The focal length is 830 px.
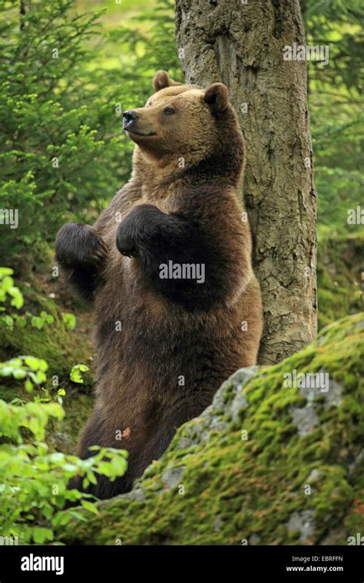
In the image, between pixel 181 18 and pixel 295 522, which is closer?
pixel 295 522

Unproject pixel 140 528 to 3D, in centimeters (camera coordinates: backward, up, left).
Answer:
(-432, -124, 21)

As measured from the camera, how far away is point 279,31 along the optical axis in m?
6.94

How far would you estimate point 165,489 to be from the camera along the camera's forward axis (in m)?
4.50

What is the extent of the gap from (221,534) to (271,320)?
3083mm

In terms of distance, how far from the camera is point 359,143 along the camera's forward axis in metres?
11.3

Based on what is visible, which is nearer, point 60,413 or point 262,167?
point 60,413

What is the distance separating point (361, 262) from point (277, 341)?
430 centimetres

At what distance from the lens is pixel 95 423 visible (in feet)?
21.4

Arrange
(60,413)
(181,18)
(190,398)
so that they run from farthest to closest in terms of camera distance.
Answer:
(181,18), (190,398), (60,413)

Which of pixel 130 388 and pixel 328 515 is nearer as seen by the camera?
pixel 328 515

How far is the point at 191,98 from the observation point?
6672mm

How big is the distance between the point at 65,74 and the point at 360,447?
5.89m

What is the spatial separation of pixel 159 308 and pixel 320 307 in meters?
4.50

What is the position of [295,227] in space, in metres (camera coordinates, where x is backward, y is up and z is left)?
(-6.95, 0.54, -0.95)

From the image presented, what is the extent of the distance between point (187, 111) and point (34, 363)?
355cm

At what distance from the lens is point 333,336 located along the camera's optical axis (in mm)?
4648

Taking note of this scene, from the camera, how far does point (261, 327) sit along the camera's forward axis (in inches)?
260

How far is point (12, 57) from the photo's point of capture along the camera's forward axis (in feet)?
27.5

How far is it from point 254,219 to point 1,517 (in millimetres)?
3635

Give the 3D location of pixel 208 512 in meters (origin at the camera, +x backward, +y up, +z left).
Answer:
(-4.25, -1.14, -0.14)

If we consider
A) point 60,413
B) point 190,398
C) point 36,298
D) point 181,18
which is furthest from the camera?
point 36,298

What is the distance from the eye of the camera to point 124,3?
16.3m
